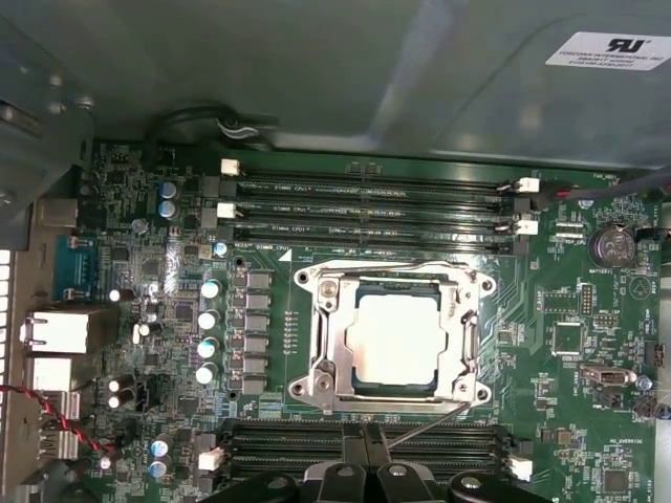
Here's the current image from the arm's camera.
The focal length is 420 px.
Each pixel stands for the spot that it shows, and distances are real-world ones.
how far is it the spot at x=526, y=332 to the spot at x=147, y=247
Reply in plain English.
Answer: About 197mm apart.
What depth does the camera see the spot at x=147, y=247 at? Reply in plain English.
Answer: Close to 204mm.
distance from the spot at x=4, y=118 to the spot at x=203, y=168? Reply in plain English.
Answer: Looks like 91mm.
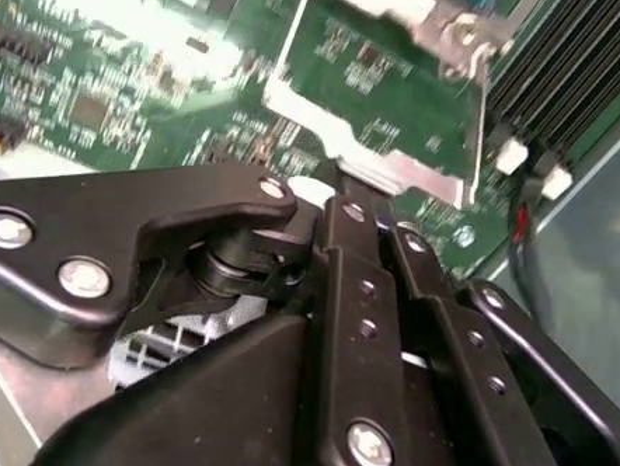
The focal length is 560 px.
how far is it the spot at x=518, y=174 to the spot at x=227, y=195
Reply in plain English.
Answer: About 125mm apart.
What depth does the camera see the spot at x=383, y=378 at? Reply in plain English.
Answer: Close to 77mm.
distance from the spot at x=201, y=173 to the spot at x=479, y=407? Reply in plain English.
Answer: Looks like 65mm.
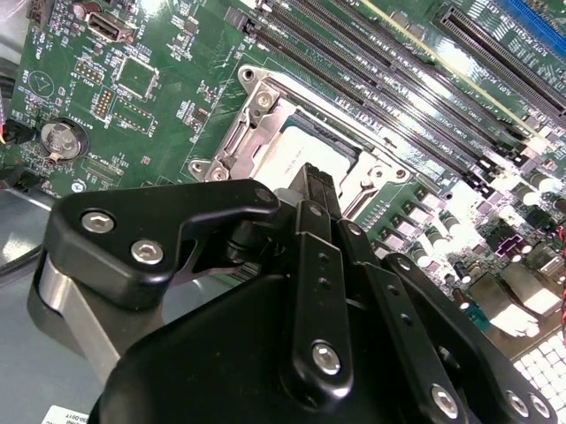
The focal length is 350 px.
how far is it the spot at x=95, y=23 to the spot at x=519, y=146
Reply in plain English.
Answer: About 204mm apart.
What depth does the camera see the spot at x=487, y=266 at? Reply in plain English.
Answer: Close to 215mm.
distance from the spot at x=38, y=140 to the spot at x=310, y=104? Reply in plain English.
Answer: Looks like 145mm.
